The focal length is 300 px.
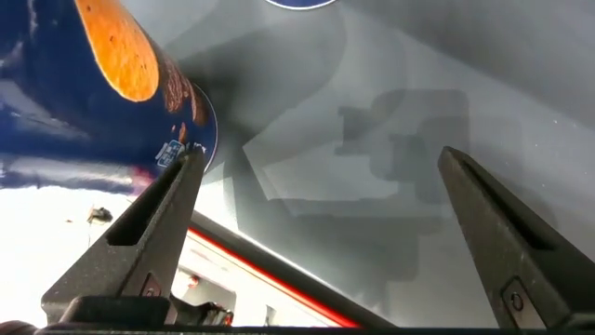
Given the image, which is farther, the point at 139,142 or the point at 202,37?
the point at 202,37

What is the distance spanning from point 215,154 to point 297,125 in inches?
1.76

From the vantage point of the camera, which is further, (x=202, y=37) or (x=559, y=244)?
(x=202, y=37)

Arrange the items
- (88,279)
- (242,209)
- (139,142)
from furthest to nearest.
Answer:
1. (242,209)
2. (139,142)
3. (88,279)

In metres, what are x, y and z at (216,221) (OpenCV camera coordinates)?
(-0.039, 0.028, 0.155)

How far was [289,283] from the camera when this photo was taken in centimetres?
15.0

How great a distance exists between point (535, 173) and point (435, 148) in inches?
2.11

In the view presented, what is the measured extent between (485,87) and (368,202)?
0.296 feet

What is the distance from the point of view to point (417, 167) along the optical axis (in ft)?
0.510

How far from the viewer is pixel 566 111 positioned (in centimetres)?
16.1

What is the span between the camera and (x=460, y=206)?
10.5 cm

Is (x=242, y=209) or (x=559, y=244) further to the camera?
(x=242, y=209)

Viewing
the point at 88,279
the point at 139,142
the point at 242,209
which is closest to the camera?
the point at 88,279

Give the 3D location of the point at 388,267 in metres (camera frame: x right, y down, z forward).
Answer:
(0.046, 0.049, 0.148)

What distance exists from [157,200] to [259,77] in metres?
0.093

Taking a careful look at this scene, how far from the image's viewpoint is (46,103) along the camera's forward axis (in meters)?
0.060

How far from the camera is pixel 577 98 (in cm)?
16.2

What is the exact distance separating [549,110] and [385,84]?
0.089 m

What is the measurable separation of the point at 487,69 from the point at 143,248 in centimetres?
18.3

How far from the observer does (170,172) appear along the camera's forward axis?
104mm

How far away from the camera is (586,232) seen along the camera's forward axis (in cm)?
15.1

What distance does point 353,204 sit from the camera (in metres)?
0.152

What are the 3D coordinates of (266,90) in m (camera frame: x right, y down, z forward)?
(-0.014, -0.040, 0.162)
